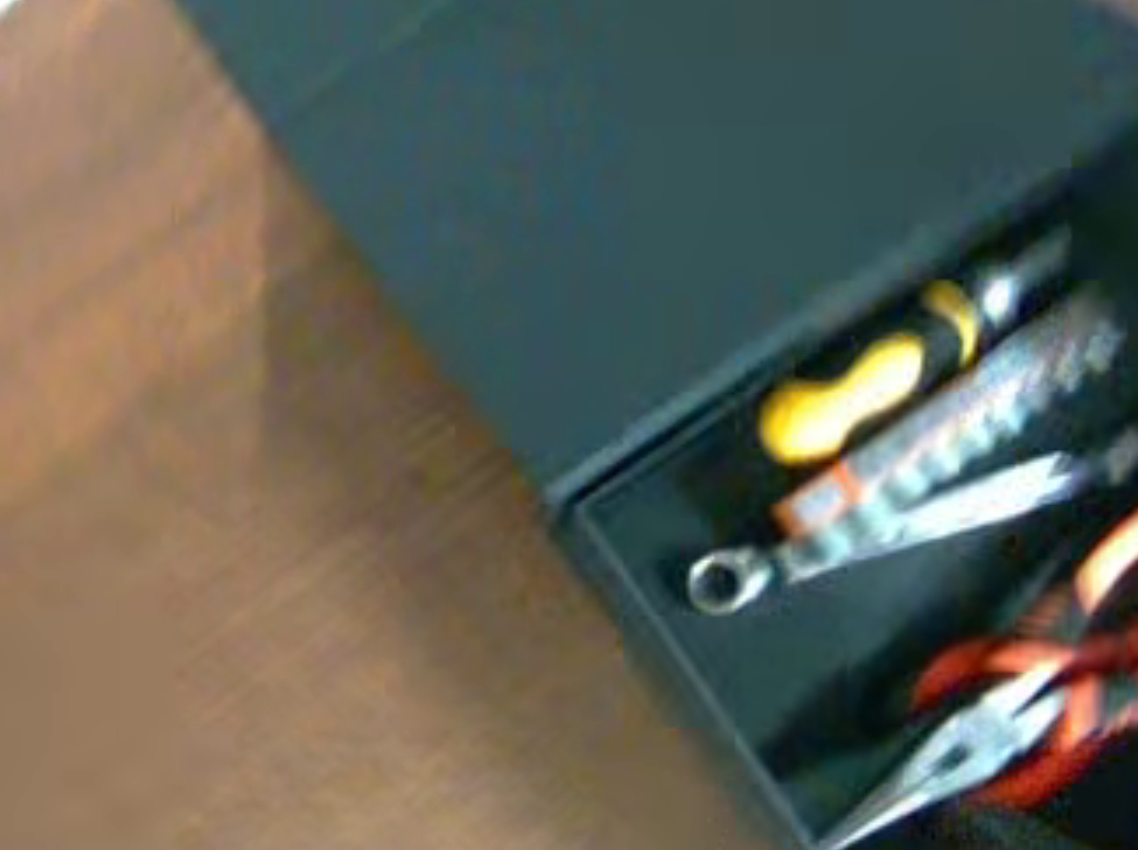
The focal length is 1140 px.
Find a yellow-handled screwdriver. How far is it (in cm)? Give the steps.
Location: (915, 351)
Endpoints: (764, 448), (1067, 246)
Size in pixels = √((1067 - 764)² + (448 - 246)²) = 364 px
True size ≈ 11.7 cm
Depth = focal length × true size / size in pixels = 1140 × 11.7 / 364 = 36.6 cm
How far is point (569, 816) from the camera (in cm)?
35.7
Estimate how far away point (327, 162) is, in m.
0.38
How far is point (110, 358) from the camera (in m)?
0.39
